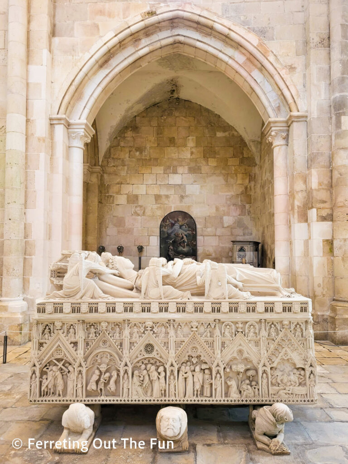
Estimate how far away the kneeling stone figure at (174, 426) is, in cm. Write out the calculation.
Endpoints: (172, 406), (172, 452)
Real size ≈ 33.5 cm
Apparent size = 452 − 406 = 46 px
Focal length ≈ 360 px
Depth = focal length × real size / apparent size = 360 × 33.5 / 46 = 262.2 cm
